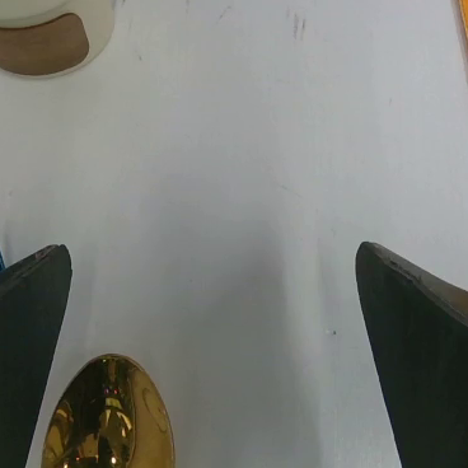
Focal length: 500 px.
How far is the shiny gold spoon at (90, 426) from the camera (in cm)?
15.3
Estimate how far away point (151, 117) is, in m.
0.22
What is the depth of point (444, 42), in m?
0.24
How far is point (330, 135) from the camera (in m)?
0.22
